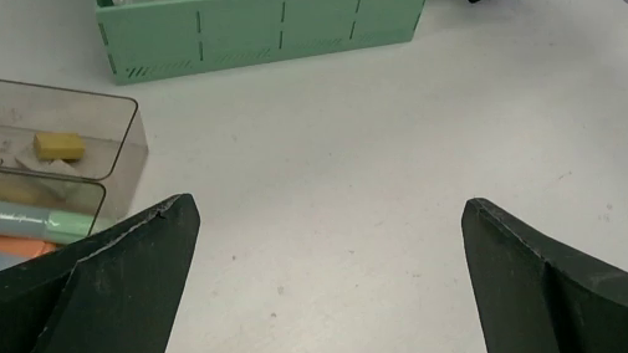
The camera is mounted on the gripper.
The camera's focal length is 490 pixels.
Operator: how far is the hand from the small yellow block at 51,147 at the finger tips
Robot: 33.5 cm
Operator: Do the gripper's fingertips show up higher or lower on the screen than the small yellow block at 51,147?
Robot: lower
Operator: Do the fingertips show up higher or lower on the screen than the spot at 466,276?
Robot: higher
